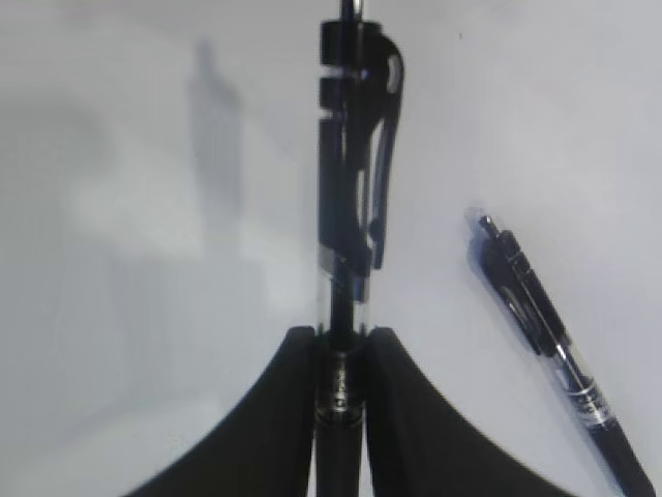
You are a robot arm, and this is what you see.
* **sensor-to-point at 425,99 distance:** 18.2 centimeters
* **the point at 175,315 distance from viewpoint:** 19.6 centimeters
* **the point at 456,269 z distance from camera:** 19.3 centimeters
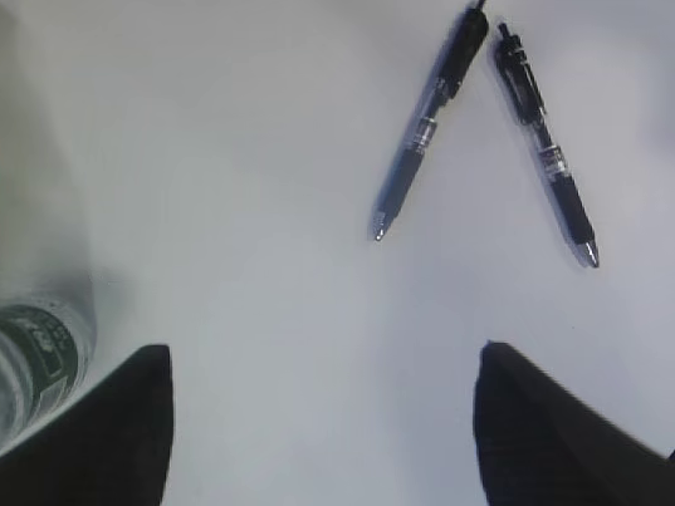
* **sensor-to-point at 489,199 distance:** 35.2 centimeters
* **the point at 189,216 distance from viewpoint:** 34.3 centimeters
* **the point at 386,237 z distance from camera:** 34.9 centimeters
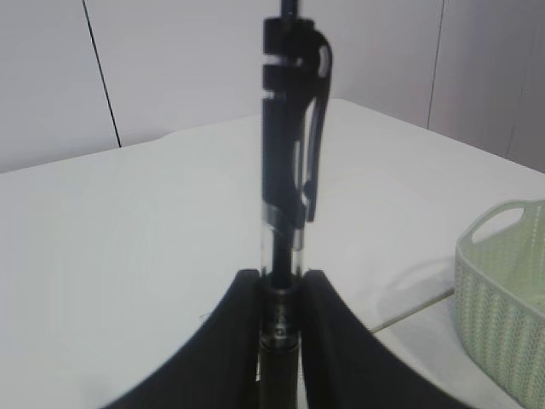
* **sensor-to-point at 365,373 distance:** 7.1 centimeters
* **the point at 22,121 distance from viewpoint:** 70.7 centimeters
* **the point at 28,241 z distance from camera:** 51.3 centimeters
